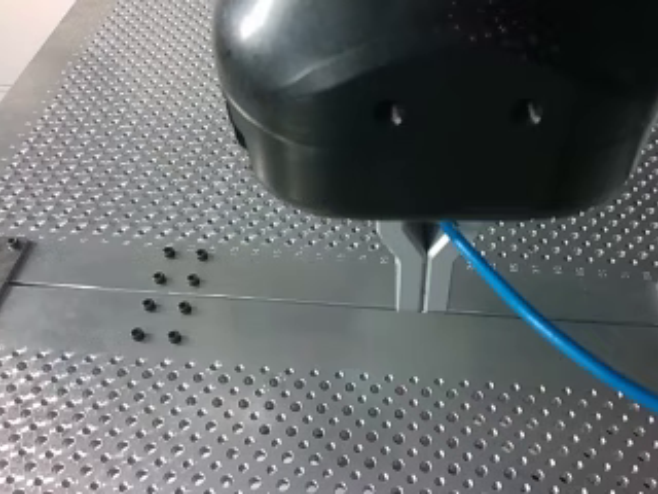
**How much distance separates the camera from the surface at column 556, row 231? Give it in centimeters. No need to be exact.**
Looks like 59 cm.

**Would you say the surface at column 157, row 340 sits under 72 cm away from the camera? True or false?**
True

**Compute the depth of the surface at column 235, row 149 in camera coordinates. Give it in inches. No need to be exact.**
Roughly 27 in from the viewpoint.

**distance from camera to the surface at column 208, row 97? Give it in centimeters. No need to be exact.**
Close to 75 cm.

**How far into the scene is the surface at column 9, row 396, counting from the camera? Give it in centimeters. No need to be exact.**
Roughly 50 cm from the viewpoint.

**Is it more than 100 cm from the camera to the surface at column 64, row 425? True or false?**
False

